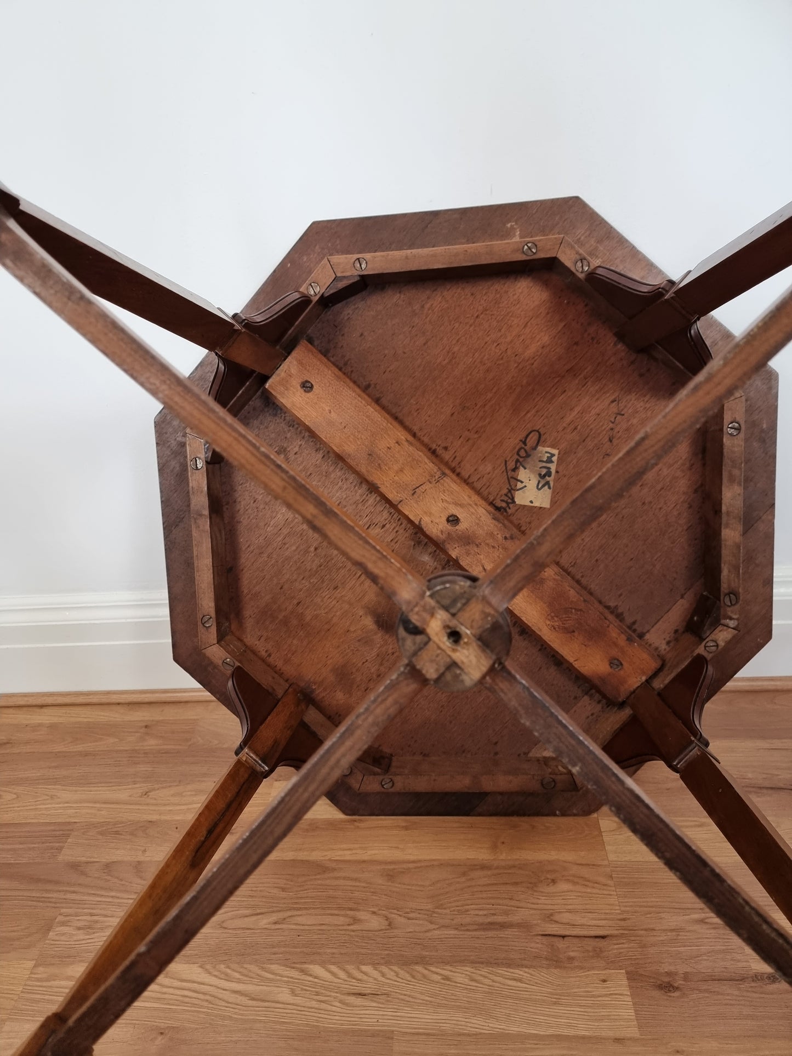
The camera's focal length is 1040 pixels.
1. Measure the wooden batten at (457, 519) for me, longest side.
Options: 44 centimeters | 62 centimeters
44 centimeters
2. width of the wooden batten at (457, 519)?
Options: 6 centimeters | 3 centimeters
6 centimeters
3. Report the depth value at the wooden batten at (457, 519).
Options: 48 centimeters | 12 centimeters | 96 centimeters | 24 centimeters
96 centimeters
